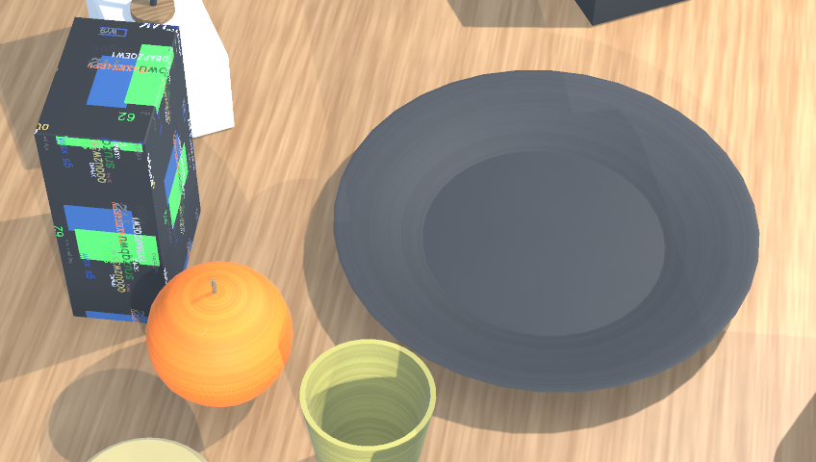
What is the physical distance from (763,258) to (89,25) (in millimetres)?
438

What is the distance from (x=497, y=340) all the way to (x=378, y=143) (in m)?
0.17

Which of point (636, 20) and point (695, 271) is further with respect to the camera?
point (636, 20)

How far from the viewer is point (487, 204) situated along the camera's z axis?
1113 mm

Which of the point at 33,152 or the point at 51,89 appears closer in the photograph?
the point at 51,89

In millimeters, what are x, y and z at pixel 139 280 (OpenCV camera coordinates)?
(-157, 29, 1020)

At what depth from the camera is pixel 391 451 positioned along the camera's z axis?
907 mm

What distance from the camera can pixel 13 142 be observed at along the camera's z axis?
114.8 centimetres

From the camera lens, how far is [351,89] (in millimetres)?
1185

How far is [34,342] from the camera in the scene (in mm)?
1042

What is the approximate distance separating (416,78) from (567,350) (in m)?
0.25

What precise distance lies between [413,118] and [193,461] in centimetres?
30.1

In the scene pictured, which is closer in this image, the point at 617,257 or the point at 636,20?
the point at 617,257

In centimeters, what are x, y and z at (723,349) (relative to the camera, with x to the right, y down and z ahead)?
(18.9, 7.1, 104.5)

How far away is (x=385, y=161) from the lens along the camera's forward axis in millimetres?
1118

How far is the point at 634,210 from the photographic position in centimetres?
111.1

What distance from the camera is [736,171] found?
1.11 meters
